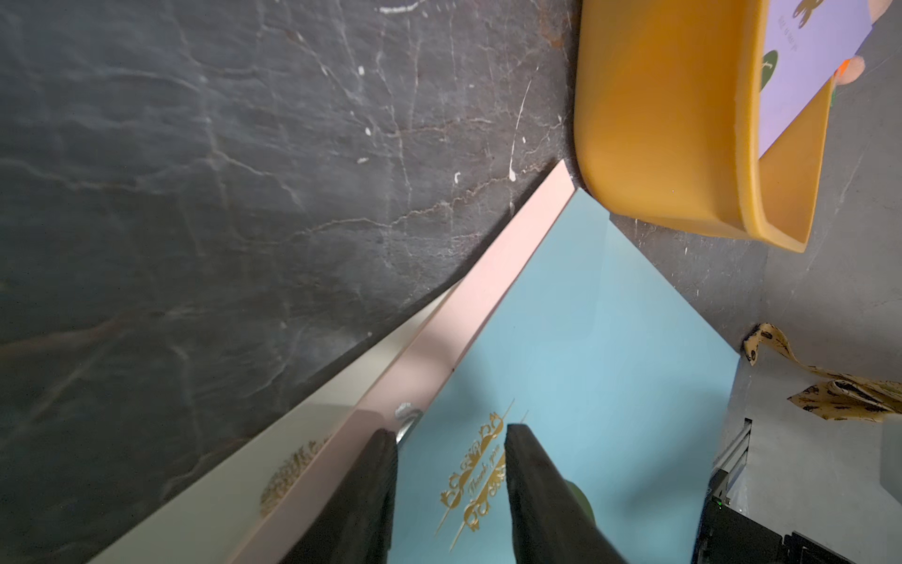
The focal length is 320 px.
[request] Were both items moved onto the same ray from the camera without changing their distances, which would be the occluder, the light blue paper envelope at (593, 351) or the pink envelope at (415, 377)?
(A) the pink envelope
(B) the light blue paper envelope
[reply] A
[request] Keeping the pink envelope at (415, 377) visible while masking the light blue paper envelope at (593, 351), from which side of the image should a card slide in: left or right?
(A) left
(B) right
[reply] B
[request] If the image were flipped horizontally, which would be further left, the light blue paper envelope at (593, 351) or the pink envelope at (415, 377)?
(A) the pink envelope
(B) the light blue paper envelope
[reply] B
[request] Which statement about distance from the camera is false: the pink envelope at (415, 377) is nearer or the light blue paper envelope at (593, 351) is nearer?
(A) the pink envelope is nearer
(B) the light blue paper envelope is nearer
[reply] B
